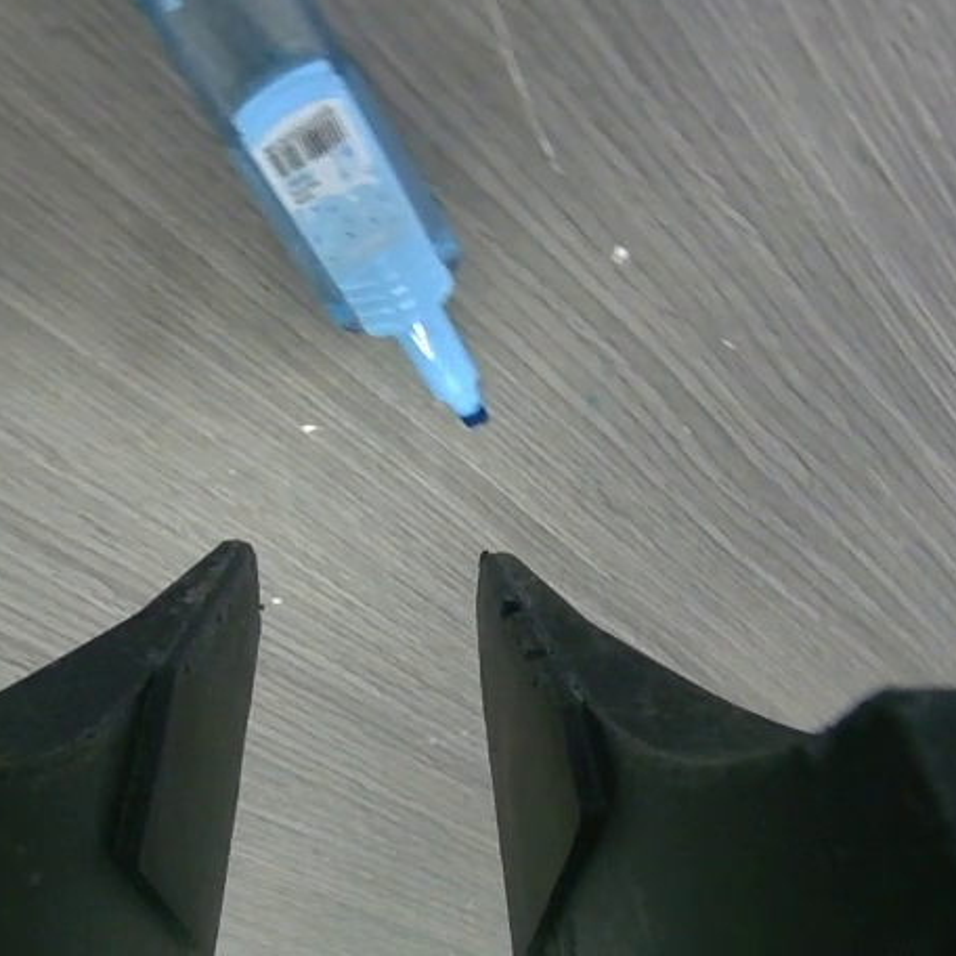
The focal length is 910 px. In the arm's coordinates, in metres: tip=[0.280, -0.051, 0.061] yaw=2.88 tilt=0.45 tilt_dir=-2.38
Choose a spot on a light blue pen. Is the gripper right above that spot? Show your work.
Light blue pen: pixel (284, 91)
Spot straight below the gripper: (310, 436)
Error right in the picture ≈ -0.005 m
Error up in the picture ≈ 0.070 m
Picture right, in the arm's axes = (cos(yaw), sin(yaw)) = (cos(2.88), sin(2.88)) = (-0.966, 0.259)
Picture up, in the arm's axes = (-sin(yaw), cos(yaw)) = (-0.259, -0.966)
Move = error right · picture right + error up · picture up = -0.005 · (-0.966, 0.259) + 0.070 · (-0.259, -0.966) = (-0.013, -0.069) m
Goal = tip + move = (0.280, -0.051) + (-0.013, -0.069) = (0.267, -0.120) m
Distance to move = √((-0.013)² + (-0.069)²) = 0.070 m
Lined up (within 0.02 m)? 0.070 ≥ 0.02, so no
